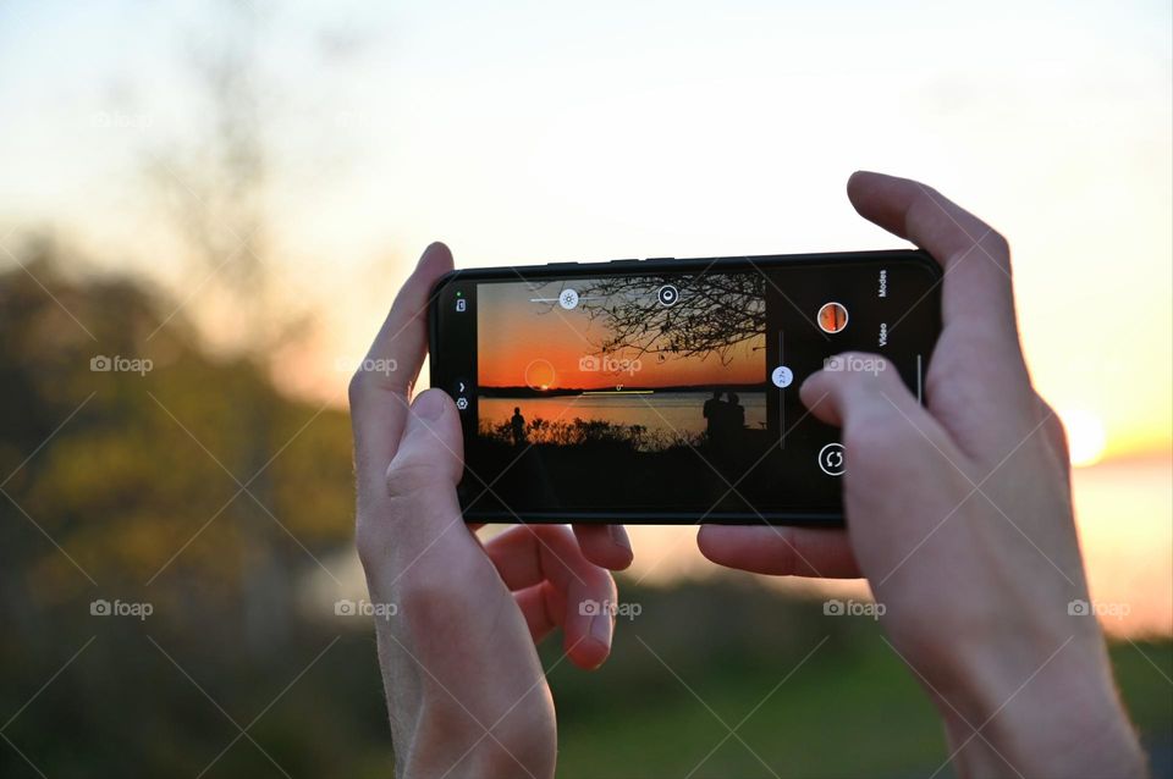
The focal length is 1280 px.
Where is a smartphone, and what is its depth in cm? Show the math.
Position in the image: (667, 382)
Opposite edges: (458, 408), (935, 342)
Size in the image = √((935 − 458)² + (408 − 342)²) = 482 px
Physical size ≈ 15.3 cm
Distance = focal length × physical size ÷ size in the image = 1280 × 15.3 ÷ 482 = 40.6 cm
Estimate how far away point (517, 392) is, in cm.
41.2
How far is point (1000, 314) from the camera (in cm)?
34.8
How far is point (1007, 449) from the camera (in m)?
0.333
